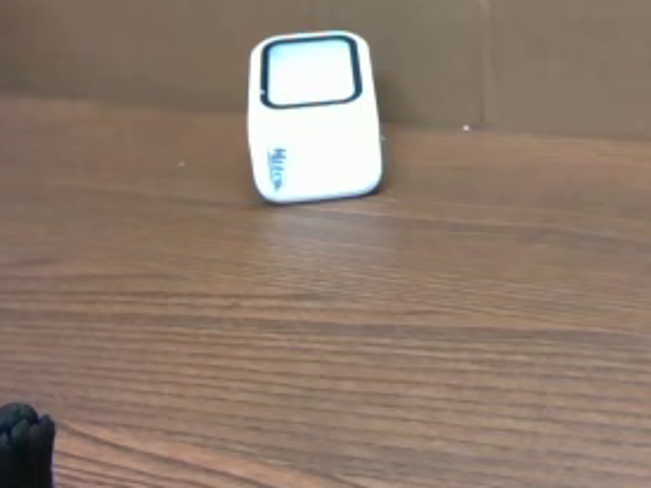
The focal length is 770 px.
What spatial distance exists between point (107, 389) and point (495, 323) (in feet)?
0.649

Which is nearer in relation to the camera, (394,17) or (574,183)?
(574,183)

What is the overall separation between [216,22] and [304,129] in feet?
0.729

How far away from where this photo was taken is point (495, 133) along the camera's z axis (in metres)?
0.628

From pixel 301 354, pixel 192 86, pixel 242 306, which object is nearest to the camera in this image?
pixel 301 354

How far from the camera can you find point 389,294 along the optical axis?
44.6 centimetres

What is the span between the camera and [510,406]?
14.09 inches

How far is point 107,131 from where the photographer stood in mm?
720

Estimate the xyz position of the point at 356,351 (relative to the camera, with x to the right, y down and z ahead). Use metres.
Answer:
(0.018, 0.055, 0.406)

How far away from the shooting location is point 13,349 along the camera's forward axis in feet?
1.476

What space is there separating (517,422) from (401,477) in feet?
0.192

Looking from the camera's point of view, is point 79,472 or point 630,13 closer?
point 79,472

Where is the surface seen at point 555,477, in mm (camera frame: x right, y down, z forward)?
(96, 97, 318)

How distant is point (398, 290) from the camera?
1.476 feet

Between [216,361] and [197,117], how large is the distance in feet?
1.193

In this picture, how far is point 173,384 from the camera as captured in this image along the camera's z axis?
1.330ft

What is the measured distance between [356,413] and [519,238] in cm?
17.6

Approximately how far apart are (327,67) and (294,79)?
0.027m

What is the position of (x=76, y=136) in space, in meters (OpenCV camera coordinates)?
(-0.213, -0.096, 0.715)

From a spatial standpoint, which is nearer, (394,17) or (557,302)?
(557,302)

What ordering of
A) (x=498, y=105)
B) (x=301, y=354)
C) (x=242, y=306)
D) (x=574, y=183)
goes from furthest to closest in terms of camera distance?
(x=498, y=105)
(x=574, y=183)
(x=242, y=306)
(x=301, y=354)

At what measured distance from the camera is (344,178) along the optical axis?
544 mm

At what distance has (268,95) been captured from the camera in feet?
1.813
